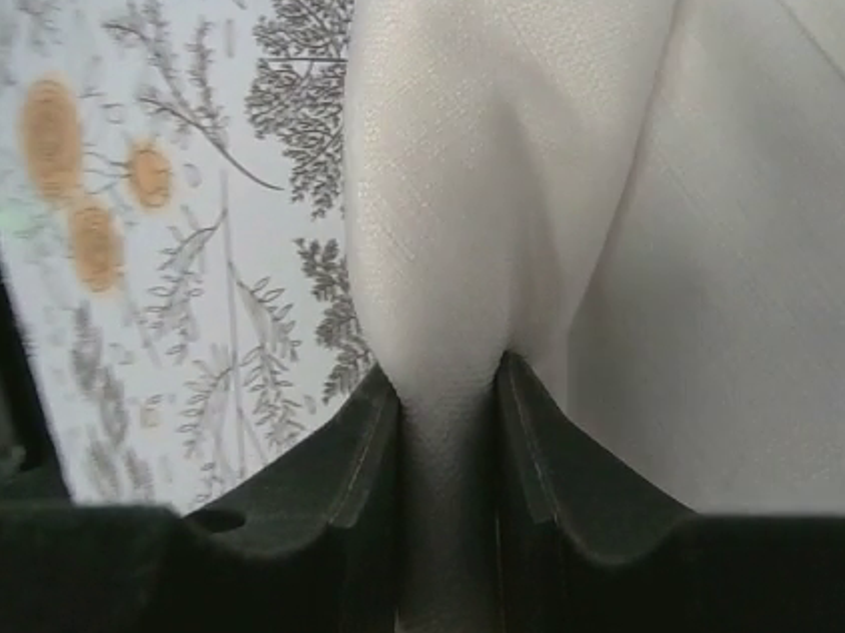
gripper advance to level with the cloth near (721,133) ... 2.1 cm
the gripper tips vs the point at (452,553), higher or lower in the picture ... Higher
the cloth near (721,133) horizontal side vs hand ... Right
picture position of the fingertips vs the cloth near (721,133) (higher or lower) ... Lower
